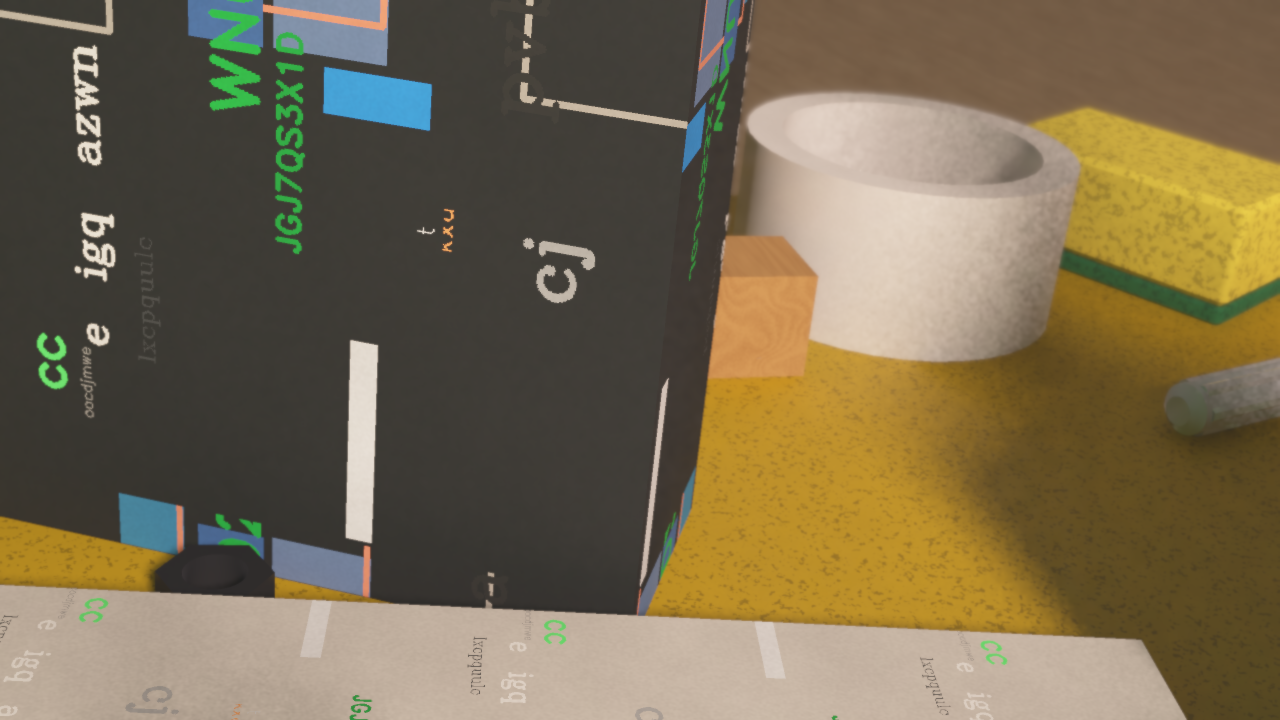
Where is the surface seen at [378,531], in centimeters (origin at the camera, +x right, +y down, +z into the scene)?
(-5.1, 3.3, 32.0)

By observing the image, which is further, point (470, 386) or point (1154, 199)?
point (1154, 199)

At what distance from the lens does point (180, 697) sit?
0.885 ft

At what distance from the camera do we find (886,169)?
526 mm

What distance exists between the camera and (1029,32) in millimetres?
4823

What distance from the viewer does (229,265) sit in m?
0.30

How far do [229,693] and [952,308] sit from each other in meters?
0.25

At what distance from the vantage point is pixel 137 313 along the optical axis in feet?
1.03

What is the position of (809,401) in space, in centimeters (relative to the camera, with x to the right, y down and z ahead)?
(4.4, 1.1, 42.9)

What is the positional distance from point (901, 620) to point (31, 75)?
0.650 ft

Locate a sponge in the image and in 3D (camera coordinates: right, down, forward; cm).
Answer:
(1170, 216), at (16.1, -4.4, 50.4)

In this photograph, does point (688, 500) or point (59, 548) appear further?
point (688, 500)

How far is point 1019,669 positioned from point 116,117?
19.1cm

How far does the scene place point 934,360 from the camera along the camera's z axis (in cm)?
45.9

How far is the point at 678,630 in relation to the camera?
0.30 metres

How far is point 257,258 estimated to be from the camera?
0.993ft

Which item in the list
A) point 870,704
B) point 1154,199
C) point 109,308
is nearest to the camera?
point 870,704

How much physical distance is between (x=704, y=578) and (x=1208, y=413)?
0.511ft
